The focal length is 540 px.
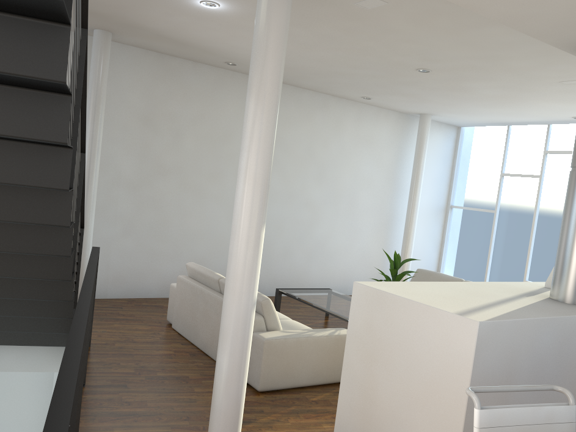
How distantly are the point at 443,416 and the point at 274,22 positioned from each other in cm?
178

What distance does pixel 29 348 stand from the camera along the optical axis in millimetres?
3862

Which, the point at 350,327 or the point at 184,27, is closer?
the point at 350,327

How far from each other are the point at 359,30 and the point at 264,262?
10.1 feet

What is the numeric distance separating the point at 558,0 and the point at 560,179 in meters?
4.67

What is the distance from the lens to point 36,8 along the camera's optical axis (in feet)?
4.63

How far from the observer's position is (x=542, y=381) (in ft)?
8.02

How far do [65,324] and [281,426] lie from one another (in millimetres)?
1577

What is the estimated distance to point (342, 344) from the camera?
11.8 feet

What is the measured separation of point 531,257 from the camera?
6.71 metres

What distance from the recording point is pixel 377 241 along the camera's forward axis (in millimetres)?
7091

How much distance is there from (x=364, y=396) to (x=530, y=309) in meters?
0.89

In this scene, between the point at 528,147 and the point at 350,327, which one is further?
the point at 528,147

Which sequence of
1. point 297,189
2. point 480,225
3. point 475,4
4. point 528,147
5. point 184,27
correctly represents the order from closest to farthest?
1. point 475,4
2. point 184,27
3. point 297,189
4. point 528,147
5. point 480,225

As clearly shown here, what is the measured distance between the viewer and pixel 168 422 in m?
2.77

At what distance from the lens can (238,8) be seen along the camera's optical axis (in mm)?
3592

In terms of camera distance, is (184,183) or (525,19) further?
(184,183)

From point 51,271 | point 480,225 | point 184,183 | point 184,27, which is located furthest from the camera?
point 480,225

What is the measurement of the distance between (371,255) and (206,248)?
2.36 metres

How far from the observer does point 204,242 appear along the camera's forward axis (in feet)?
18.7

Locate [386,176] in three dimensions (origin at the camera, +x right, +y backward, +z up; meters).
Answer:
(1.28, -7.05, 0.51)

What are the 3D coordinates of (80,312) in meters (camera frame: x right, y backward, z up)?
(-0.79, -2.05, -0.37)

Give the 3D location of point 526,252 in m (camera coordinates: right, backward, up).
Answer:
(2.96, -6.77, -0.46)
